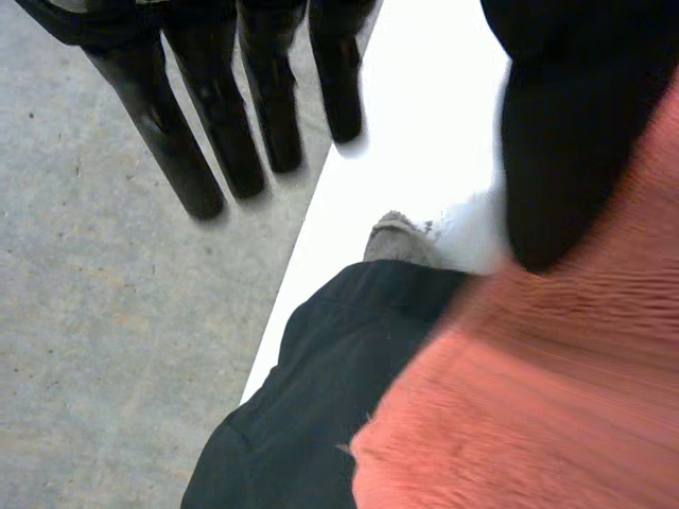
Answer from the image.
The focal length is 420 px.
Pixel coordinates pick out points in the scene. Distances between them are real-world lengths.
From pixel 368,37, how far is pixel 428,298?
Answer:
about 19.5 inches
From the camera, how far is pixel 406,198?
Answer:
about 11.5 inches
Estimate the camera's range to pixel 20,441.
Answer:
about 17.5 inches
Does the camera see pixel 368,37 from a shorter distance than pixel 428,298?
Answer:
no
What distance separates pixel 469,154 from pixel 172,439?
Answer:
about 18.6 inches
